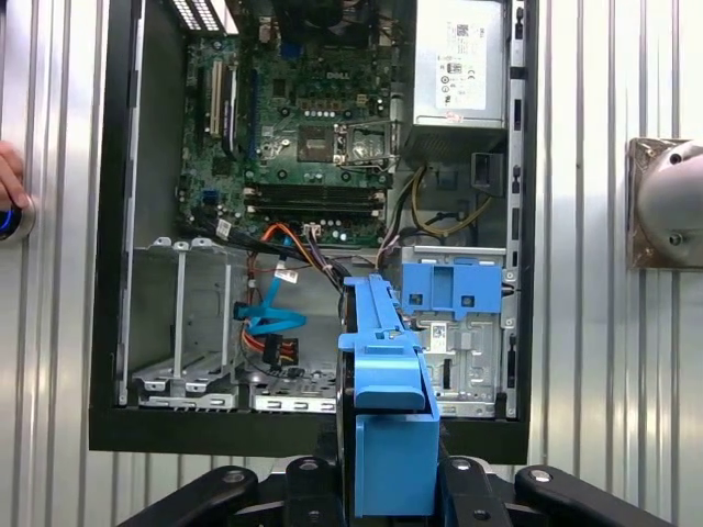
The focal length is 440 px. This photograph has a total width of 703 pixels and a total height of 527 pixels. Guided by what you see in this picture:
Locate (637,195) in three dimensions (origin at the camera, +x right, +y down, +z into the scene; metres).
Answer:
(0.348, -0.087, 0.520)

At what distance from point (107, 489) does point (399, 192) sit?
0.502 meters

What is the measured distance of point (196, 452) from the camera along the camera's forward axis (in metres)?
0.350

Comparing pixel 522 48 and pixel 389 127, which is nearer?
pixel 522 48

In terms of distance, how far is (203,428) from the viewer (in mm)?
350

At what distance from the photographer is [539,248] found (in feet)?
1.740

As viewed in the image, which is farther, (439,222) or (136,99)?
(439,222)

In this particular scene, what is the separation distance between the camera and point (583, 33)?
0.539 metres

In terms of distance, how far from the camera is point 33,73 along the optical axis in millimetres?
535

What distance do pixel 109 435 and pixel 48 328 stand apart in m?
0.254

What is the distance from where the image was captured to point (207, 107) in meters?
0.511

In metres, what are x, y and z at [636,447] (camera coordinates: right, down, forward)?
(0.351, 0.219, 0.526)

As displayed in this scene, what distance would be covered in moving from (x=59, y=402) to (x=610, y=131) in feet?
2.469

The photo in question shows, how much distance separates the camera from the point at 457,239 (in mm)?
501

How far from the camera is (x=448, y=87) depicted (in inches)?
14.65

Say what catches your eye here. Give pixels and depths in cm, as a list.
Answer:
- disk [385,417]: 10.7 cm

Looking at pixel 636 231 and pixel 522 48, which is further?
pixel 636 231

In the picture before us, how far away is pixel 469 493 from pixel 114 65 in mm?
403
